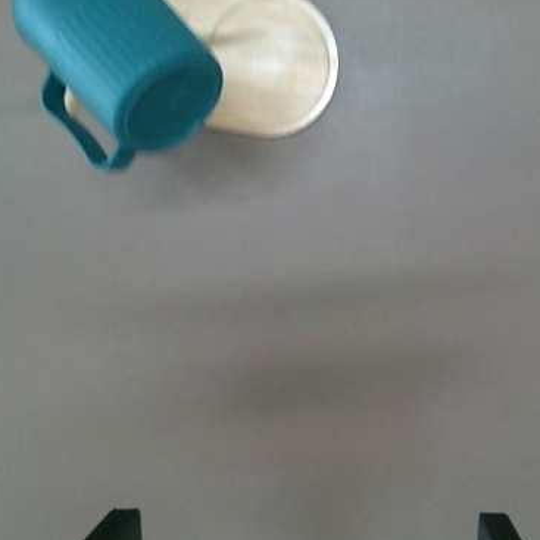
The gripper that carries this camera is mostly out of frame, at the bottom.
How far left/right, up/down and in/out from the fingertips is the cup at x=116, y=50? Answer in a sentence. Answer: The fingertips need to go 12.0 centimeters left, 19.1 centimeters up and 17.0 centimeters forward.
